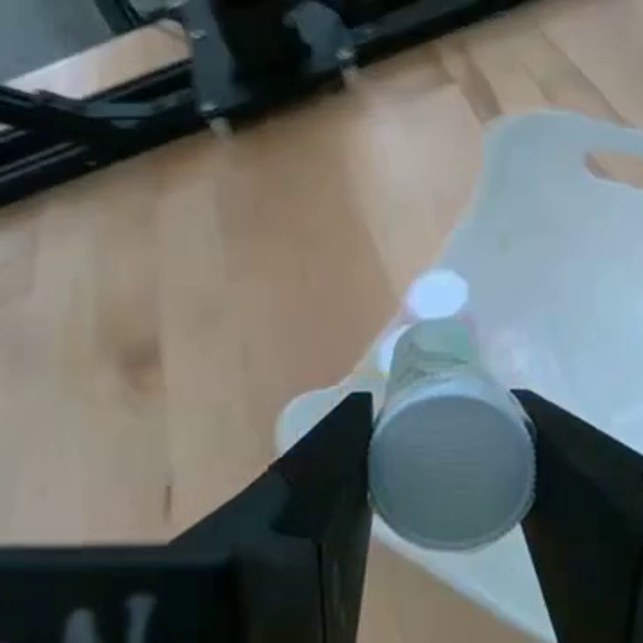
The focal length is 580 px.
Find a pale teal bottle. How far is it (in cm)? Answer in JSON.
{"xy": [447, 452], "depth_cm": 8.7}
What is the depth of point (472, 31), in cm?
44.6
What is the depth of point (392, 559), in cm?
25.7
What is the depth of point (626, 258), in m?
0.302
